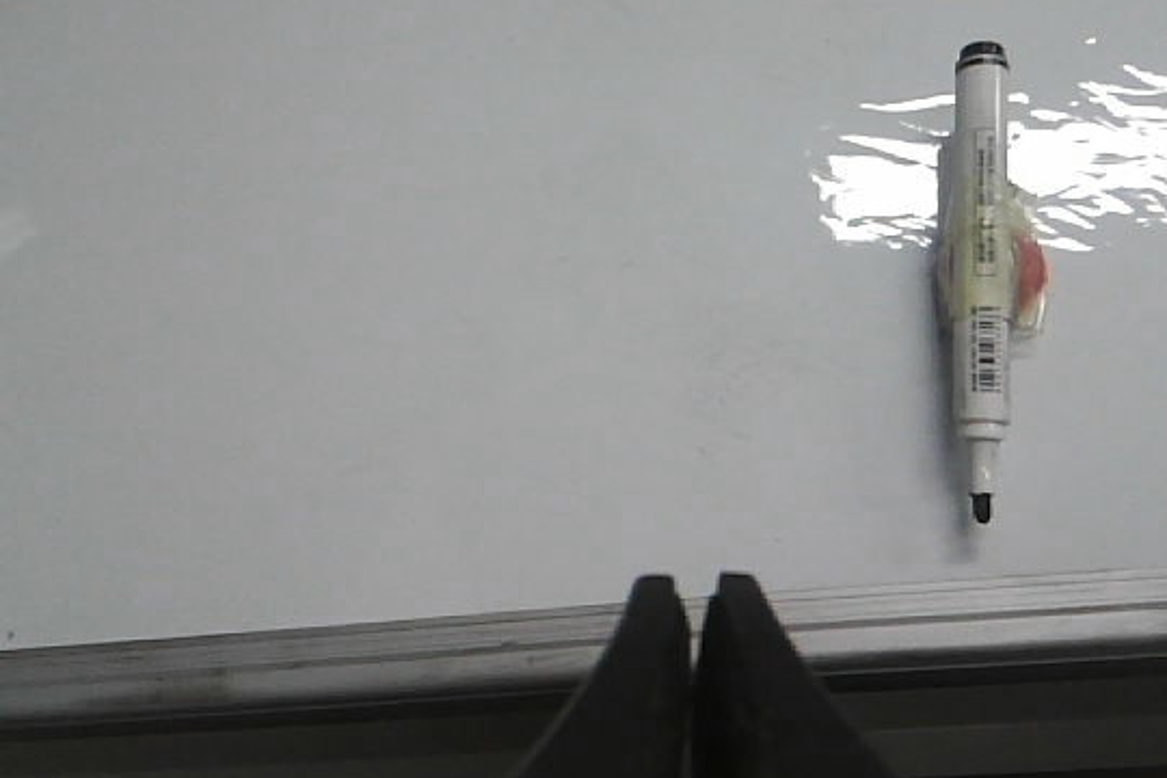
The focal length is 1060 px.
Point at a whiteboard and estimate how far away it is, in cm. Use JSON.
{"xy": [463, 223], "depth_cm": 33.6}
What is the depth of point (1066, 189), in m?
0.324
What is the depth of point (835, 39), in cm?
34.8
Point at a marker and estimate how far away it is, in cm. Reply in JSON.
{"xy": [977, 234], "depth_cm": 29.4}
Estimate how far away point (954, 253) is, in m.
0.299
